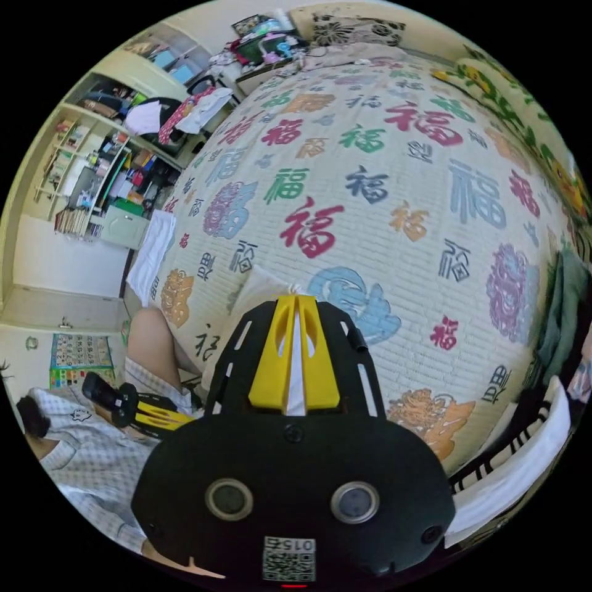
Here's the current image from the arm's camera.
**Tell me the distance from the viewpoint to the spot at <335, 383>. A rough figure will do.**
~0.06 metres

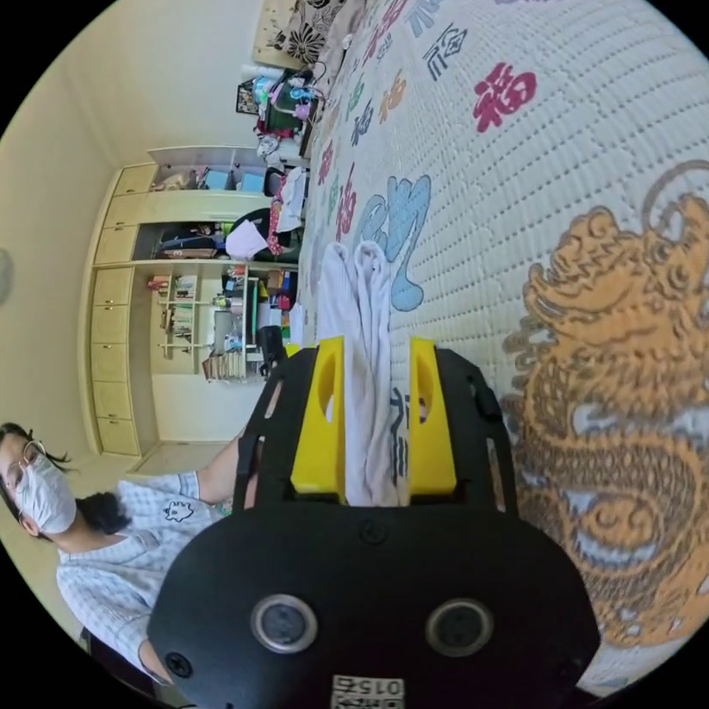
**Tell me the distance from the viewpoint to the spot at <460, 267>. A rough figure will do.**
~0.12 metres

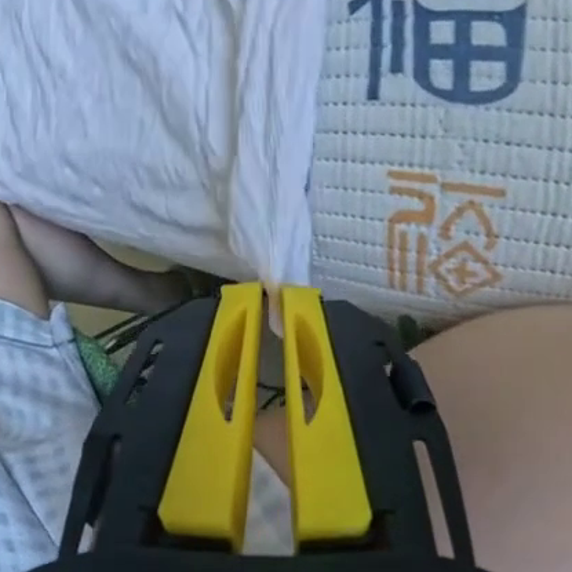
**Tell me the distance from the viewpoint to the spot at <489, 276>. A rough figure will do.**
~0.16 metres

